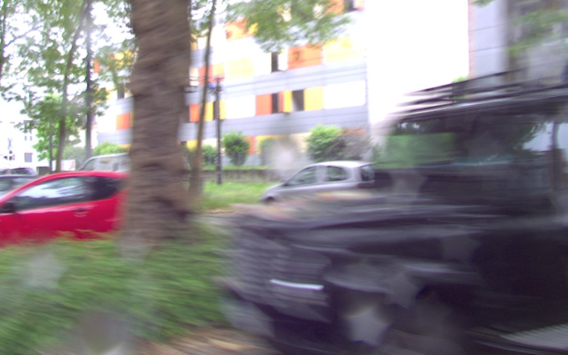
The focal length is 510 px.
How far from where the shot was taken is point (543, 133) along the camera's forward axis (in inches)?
111

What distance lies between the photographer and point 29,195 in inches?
289

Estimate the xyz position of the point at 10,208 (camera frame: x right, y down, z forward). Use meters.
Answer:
(-4.02, 0.45, 7.15)

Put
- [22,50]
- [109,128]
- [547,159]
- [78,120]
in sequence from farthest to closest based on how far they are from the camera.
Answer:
1. [109,128]
2. [22,50]
3. [78,120]
4. [547,159]

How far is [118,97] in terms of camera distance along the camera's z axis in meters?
45.3

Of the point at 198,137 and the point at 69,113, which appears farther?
the point at 198,137

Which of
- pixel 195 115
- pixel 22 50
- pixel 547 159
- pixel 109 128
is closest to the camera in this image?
pixel 547 159

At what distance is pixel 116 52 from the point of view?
1050 inches

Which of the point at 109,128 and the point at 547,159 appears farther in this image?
the point at 109,128

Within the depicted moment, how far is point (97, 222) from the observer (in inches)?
301

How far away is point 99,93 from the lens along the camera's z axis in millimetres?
23773

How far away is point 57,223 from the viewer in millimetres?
7381

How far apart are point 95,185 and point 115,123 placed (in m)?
40.4

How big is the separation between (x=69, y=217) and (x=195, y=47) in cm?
349

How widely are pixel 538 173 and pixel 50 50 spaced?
92.3 feet

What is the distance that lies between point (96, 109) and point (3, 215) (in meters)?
18.6

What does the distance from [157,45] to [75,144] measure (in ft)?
136

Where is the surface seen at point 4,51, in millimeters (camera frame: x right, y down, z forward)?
(-18618, -8126, 32170)

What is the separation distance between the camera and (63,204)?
7.45 m

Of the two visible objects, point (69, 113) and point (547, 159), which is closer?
point (547, 159)

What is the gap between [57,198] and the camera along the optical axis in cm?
743

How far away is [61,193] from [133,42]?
321 centimetres

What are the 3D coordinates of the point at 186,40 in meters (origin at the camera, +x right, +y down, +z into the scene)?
(-1.11, -1.50, 5.57)
